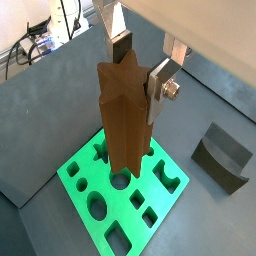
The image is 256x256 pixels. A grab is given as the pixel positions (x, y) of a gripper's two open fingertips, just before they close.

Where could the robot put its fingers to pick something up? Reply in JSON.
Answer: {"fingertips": [[218, 184], [229, 168]]}

